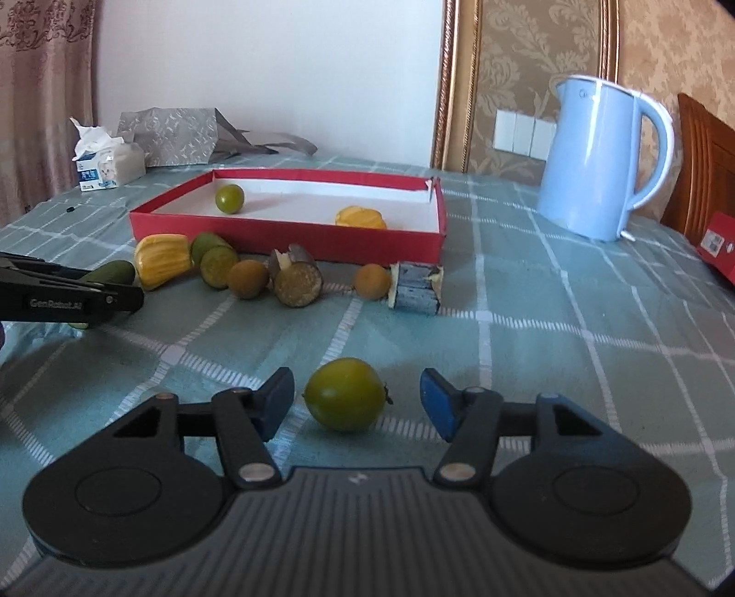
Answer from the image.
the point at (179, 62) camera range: 78.8 cm
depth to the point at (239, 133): 65.9 cm
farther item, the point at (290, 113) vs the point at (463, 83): the point at (290, 113)
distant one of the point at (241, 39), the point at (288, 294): the point at (241, 39)
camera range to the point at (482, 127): 65.0 cm
